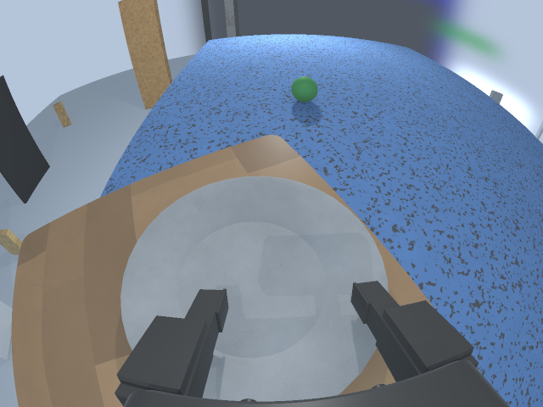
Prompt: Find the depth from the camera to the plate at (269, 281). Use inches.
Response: The plate at (269, 281) sits about 5.9 inches away.

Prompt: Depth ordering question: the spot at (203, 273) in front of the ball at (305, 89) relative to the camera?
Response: yes

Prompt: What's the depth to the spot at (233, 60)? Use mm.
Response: It's about 524 millimeters away.

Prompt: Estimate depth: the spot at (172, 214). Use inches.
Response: I'd estimate 6.9 inches.

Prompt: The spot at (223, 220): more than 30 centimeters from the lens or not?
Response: no

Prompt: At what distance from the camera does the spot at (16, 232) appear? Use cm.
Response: About 102.8 centimeters.

